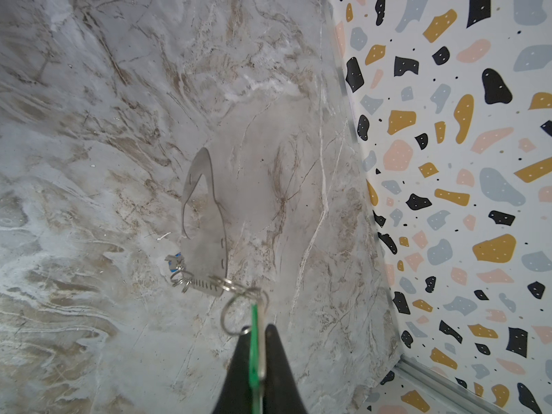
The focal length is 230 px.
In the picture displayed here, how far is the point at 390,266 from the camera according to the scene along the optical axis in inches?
22.86

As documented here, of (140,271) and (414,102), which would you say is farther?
(414,102)

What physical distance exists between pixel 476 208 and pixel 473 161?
7.4cm

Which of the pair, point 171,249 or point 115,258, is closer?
point 115,258

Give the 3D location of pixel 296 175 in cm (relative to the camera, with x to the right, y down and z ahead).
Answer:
(3.4, -5.2, 41.3)

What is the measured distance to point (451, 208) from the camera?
0.439 m

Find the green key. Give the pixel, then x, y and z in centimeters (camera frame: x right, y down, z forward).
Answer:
(255,358), at (-0.7, 4.6, 7.6)

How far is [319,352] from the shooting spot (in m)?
0.450

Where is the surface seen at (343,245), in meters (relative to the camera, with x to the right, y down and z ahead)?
(0.134, 0.073, 0.482)

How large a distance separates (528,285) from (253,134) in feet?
1.578

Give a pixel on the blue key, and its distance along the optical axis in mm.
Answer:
(176, 260), 304 mm

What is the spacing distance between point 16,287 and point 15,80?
19.8 centimetres

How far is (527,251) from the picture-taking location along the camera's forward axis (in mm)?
380

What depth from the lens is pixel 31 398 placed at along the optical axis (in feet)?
0.744

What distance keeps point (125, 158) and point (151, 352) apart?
0.233 metres

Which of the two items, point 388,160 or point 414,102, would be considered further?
point 388,160

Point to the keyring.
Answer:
[205, 229]

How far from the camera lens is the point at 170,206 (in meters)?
0.299

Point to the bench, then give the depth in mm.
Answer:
(76, 286), 246 mm

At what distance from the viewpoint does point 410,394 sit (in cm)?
58.3

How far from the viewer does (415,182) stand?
1.539ft
